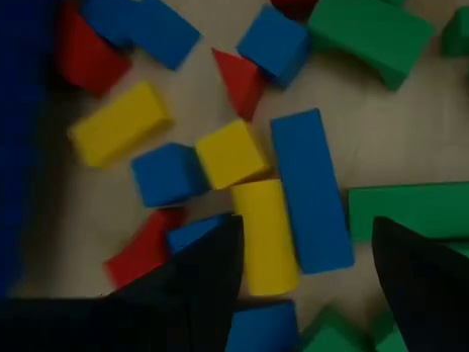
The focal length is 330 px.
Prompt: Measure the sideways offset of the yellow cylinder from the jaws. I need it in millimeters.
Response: Left by 20 mm.

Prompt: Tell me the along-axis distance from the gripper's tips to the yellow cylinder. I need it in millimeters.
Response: 55 mm.

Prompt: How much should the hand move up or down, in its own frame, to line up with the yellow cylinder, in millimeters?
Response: Down by 35 mm.

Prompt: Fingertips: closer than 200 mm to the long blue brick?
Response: Yes.

